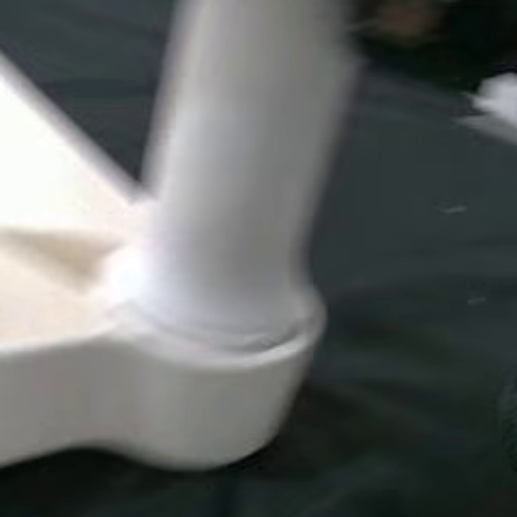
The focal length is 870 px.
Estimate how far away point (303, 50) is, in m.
0.193
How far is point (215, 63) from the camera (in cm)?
20.3
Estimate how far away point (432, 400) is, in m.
0.293
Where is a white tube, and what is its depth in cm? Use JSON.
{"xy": [258, 80], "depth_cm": 20.1}
